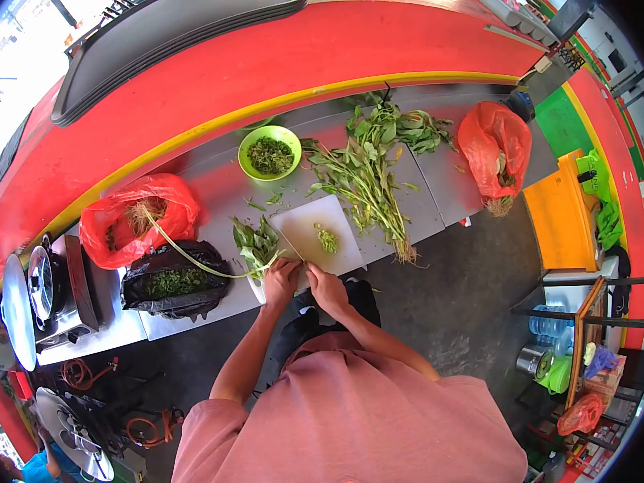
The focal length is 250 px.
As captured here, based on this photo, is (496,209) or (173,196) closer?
(173,196)

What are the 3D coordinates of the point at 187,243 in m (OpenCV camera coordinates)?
(-0.358, 0.004, 0.589)

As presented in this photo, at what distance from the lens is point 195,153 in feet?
2.237

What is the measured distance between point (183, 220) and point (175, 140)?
0.779ft

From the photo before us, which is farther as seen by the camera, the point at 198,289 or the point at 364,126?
the point at 364,126

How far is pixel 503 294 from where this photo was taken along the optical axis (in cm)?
164.7

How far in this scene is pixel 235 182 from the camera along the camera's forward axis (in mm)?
677

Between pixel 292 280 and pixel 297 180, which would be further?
pixel 297 180

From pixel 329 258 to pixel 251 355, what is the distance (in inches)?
12.72

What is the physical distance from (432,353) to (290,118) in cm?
168.9

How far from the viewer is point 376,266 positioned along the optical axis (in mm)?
1461

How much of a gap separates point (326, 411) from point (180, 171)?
2.556 feet

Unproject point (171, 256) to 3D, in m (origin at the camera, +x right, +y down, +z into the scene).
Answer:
(-0.385, 0.039, 0.549)

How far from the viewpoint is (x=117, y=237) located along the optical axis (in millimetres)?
598

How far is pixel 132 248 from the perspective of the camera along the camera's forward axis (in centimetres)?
55.6

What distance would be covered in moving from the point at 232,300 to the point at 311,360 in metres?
0.320

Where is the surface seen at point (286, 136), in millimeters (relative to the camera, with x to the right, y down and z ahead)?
(-100, -306, 665)

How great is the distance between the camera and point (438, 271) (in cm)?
156.3

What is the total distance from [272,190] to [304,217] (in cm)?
12.4

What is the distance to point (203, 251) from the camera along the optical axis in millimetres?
587

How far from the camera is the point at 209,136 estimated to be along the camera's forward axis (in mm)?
701
